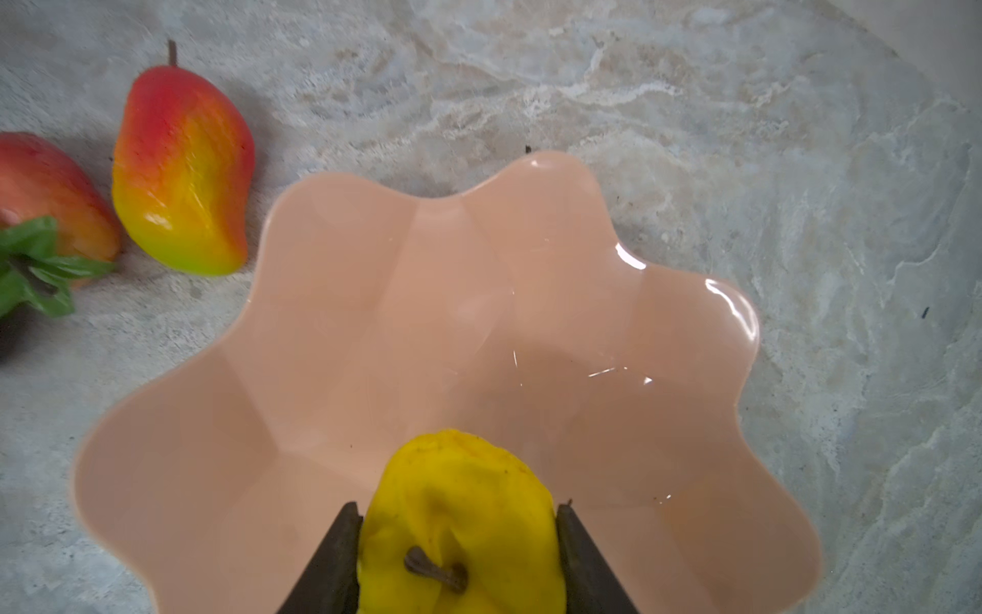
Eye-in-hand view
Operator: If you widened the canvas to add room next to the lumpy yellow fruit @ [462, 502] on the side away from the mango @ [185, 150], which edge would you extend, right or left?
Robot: Right
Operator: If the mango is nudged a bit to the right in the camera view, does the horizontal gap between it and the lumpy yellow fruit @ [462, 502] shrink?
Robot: Yes
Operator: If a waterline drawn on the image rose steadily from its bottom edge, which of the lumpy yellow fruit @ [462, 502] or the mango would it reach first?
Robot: The lumpy yellow fruit
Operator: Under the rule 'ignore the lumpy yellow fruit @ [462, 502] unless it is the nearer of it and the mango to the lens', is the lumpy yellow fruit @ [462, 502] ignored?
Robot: No
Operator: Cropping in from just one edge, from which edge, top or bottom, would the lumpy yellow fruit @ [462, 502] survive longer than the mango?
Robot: Top
